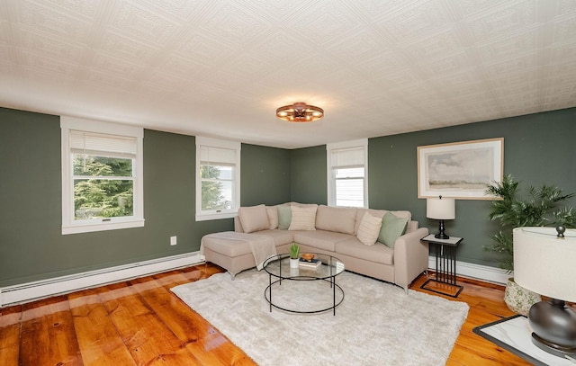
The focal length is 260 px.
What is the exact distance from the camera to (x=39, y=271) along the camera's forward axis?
3.21 m

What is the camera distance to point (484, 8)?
1.30 meters

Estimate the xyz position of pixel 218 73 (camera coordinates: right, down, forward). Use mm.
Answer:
(-549, -865, 2045)

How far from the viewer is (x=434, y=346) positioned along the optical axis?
219cm

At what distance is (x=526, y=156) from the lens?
3379 millimetres

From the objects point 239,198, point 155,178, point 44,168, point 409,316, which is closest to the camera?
point 409,316

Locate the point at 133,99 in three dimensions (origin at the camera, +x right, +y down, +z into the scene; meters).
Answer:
(-1.58, -0.86, 2.67)

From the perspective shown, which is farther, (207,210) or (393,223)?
(207,210)

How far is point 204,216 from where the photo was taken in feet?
15.6

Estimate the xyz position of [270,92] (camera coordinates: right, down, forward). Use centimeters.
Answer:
(-16, -85, 244)

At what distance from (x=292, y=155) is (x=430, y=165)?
3.10 metres

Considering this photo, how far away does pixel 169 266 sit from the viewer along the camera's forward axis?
13.9 feet

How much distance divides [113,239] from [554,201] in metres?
5.79

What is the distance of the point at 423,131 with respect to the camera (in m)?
4.26

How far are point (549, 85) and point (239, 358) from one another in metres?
3.59

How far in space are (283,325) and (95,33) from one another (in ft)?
8.86

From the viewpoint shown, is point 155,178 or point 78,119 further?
point 155,178

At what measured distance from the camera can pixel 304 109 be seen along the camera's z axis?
8.93 feet

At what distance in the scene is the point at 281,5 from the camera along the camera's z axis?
4.18ft

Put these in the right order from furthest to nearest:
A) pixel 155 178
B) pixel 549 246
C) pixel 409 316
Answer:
pixel 155 178, pixel 409 316, pixel 549 246

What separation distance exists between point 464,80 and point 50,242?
492 centimetres

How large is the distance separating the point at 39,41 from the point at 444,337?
3.75 m

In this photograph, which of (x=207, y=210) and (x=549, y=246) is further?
(x=207, y=210)
